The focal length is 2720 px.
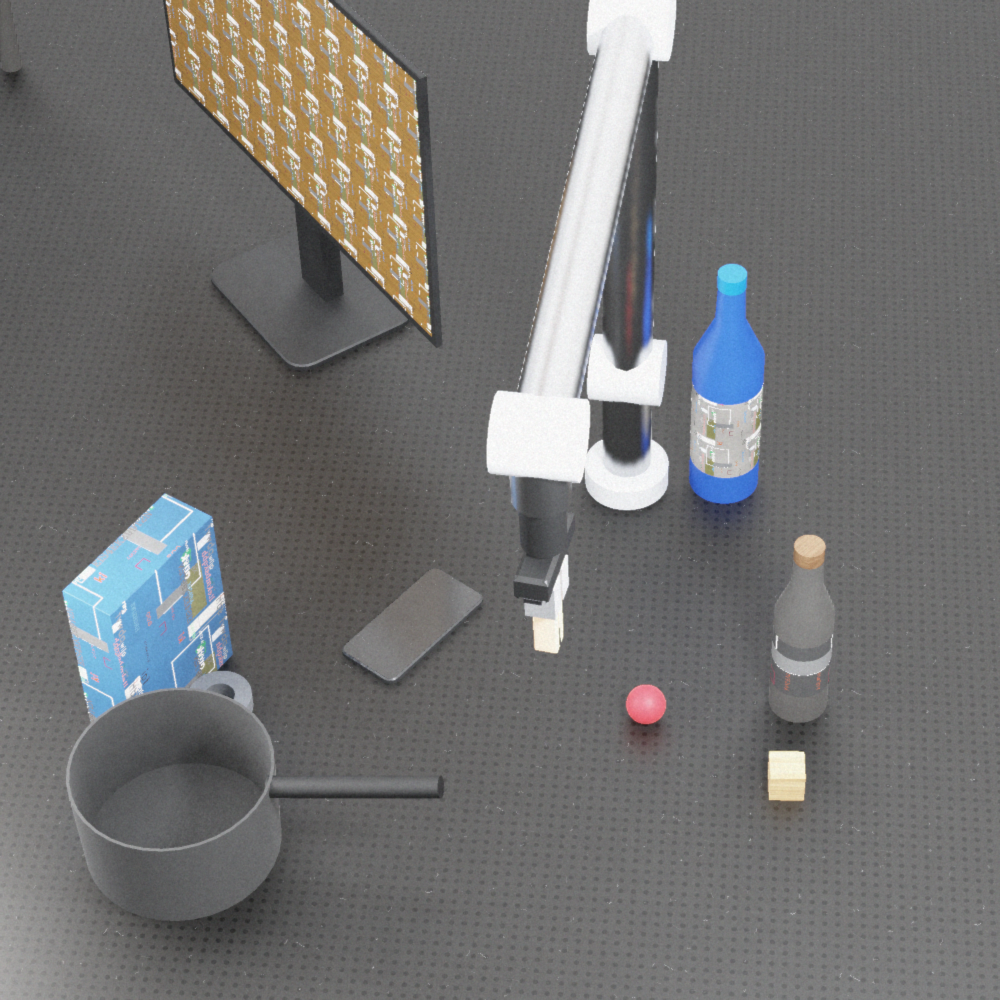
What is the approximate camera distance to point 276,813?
2.637m

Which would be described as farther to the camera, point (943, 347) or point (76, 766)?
point (943, 347)

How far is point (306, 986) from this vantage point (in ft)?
8.407

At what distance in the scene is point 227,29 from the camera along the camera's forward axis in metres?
3.092

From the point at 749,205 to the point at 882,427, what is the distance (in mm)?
414

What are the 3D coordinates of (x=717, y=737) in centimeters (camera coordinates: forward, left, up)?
(275.9, -22.1, -24.1)

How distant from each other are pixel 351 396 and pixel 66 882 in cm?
72.6

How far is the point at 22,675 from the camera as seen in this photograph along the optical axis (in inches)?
111.93

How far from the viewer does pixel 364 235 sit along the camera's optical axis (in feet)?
9.859

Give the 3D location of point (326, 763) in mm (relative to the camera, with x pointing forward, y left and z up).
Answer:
(2749, 176, -267)

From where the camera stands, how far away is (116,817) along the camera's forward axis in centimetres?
270.4

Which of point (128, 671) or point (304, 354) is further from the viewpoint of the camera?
point (304, 354)

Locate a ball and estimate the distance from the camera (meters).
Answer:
[646,704], 2.746 meters

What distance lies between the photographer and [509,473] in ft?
7.434

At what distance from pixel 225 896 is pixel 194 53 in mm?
1096

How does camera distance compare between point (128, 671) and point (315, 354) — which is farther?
point (315, 354)

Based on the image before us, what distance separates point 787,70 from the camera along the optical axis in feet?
11.584

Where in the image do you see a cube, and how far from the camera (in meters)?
(786, 775), 2.679 meters

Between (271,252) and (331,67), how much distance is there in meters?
0.448
